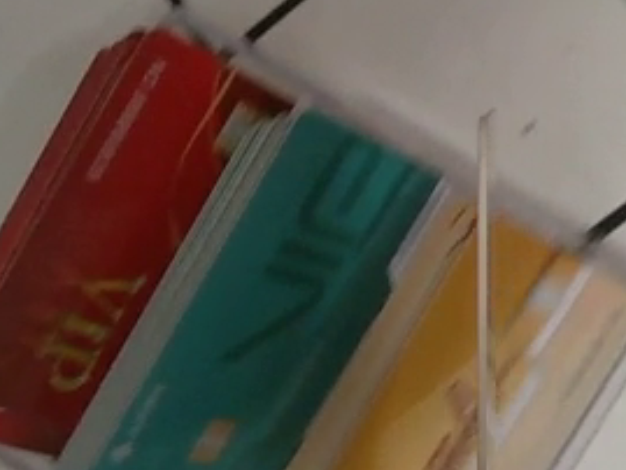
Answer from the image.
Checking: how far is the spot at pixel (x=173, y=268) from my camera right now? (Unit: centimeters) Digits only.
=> 18.7
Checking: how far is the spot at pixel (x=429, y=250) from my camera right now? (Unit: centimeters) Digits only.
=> 18.5
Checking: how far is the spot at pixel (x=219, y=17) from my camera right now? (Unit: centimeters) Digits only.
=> 26.2
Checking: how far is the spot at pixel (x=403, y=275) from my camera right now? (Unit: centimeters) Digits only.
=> 18.6
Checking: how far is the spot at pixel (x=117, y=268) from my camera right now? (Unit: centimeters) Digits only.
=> 19.9
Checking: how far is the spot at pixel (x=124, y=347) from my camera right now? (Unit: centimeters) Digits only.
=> 19.0
